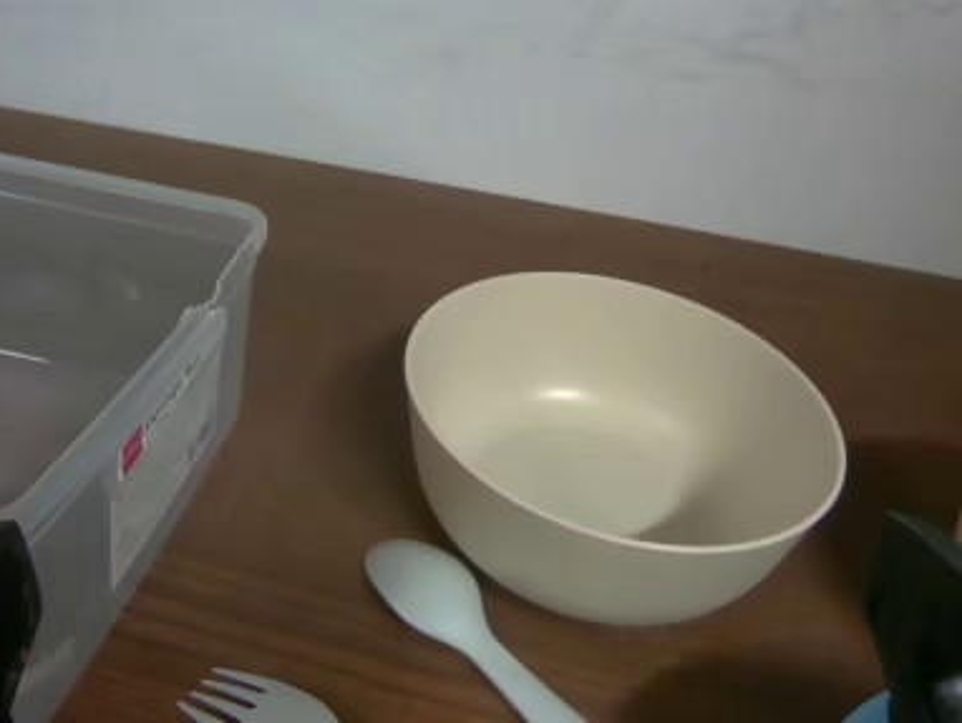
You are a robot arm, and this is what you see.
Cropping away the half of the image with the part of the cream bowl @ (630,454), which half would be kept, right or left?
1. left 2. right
1. left

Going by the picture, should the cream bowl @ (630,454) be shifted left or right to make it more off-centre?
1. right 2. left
1. right

